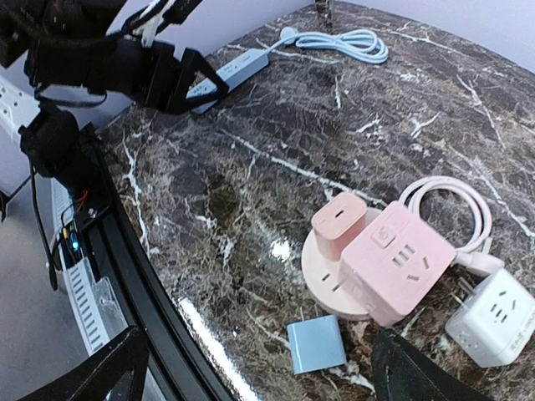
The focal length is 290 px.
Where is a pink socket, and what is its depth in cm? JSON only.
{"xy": [338, 221], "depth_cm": 20.6}
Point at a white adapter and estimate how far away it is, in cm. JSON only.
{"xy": [493, 325], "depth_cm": 14.2}
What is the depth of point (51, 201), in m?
0.434
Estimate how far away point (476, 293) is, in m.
0.168
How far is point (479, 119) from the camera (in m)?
0.309
